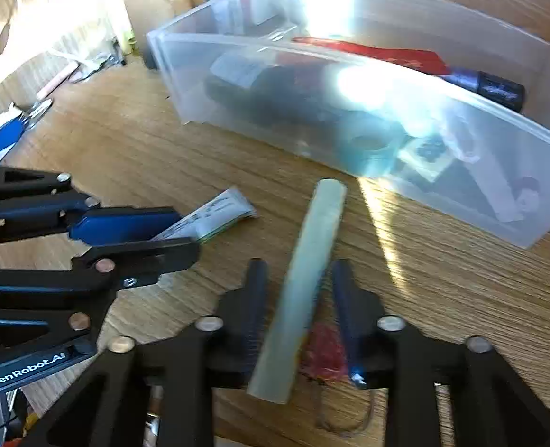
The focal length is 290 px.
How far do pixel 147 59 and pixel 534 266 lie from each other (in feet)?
1.231

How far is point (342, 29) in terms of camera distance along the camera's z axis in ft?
0.734

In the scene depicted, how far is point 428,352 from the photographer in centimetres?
6.5

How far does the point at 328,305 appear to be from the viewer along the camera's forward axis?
0.126 metres

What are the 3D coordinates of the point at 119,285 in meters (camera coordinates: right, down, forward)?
(-0.062, 0.025, 0.103)

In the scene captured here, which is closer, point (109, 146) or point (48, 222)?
point (48, 222)

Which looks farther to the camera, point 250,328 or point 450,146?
point 450,146

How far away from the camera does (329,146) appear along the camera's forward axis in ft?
0.501

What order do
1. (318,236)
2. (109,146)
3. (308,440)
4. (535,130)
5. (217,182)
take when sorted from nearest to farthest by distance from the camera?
(535,130)
(308,440)
(318,236)
(217,182)
(109,146)

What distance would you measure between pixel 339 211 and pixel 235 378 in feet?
0.309

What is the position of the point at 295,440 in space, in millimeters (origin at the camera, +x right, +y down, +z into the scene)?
(6, 89, 95)

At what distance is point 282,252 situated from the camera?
143mm

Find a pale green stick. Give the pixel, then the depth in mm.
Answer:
(326, 209), 139 mm

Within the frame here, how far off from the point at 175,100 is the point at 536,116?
0.896 feet

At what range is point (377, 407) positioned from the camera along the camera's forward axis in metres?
0.098

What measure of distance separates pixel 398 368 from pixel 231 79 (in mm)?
154

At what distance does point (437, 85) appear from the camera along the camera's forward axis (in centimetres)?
8.6

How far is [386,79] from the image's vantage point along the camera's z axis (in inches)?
3.82
